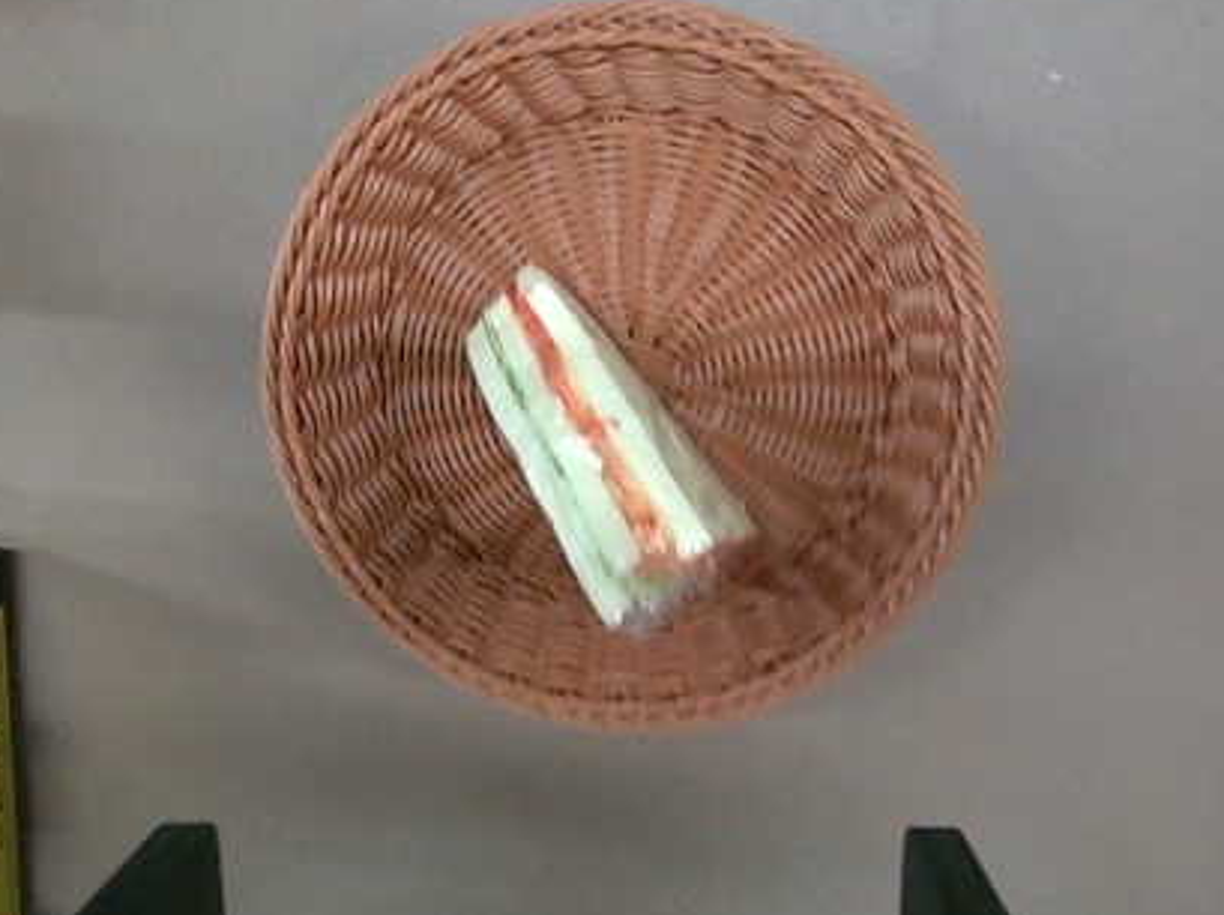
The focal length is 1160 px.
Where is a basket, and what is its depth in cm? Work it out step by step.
Location: (354, 189)
Edge pixels: (390, 90), (878, 638)
Size in the image = √((878 − 390)² + (638 − 90)²) = 734 px
Real size ≈ 29.0 cm
Distance from the camera = focal length × real size / size in the image = 1160 × 29.0 / 734 = 45.8 cm
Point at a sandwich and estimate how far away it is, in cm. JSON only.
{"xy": [606, 456], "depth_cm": 42.2}
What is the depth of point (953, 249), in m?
0.434
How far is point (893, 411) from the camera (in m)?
0.496
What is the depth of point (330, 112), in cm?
48.3
